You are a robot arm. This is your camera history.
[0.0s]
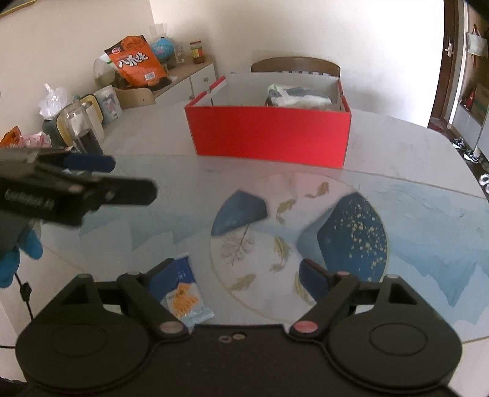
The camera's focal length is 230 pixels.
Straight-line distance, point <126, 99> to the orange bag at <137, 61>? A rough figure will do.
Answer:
6 in
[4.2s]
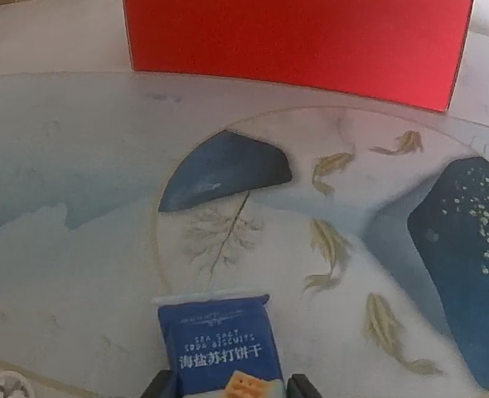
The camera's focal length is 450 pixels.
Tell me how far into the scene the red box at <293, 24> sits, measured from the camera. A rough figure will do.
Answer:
13 in
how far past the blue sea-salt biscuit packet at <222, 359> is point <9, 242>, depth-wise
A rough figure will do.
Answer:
4 in
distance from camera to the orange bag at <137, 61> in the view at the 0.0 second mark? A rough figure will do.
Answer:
25 in
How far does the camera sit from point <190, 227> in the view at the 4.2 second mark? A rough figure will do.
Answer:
10 in
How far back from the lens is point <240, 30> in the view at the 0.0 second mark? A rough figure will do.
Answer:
36 in
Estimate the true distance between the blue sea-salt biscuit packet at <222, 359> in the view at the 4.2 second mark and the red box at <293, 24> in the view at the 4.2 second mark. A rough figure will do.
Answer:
11 in
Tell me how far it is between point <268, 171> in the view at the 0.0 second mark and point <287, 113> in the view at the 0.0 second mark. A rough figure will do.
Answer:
4 in
